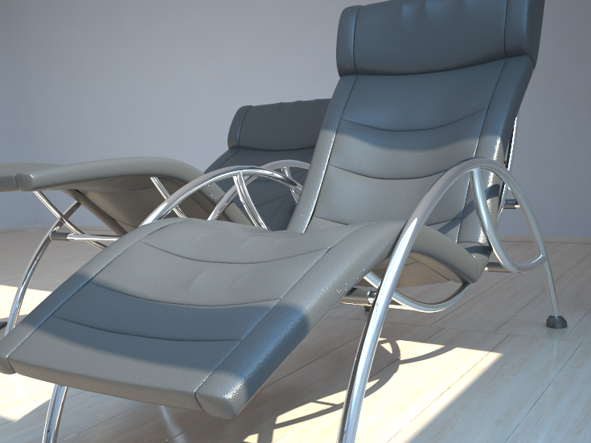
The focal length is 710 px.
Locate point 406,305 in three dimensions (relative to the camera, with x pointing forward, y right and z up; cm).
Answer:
(163, 25, -19)

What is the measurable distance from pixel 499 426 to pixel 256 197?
175 cm

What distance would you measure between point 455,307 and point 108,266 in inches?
72.2

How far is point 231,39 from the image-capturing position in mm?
5919

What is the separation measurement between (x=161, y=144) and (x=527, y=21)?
15.0ft

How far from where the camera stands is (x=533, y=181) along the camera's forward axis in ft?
15.6

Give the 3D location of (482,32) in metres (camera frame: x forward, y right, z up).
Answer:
(2.43, 0.63, 0.64)

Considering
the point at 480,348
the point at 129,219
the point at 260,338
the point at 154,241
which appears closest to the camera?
the point at 260,338

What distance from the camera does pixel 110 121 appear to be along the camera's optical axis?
6777mm

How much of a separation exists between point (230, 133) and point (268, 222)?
2.90 feet

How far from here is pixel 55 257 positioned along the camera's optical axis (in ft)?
17.2

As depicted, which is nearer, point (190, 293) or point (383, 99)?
point (190, 293)

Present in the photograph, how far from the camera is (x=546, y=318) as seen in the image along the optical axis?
280 cm

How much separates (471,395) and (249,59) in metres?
4.34

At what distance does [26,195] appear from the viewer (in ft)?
24.7

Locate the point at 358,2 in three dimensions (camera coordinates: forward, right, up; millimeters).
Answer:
(5281, 460, 1607)

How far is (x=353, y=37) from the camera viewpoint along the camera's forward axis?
2684 mm

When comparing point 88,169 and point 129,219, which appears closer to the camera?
point 88,169

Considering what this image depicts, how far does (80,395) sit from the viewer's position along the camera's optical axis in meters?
2.16

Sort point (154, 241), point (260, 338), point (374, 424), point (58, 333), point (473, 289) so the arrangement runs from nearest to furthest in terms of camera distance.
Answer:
point (260, 338), point (58, 333), point (154, 241), point (374, 424), point (473, 289)

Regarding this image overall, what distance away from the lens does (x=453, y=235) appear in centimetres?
209

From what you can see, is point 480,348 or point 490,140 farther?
point 480,348

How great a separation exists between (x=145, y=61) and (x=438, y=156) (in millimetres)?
4695
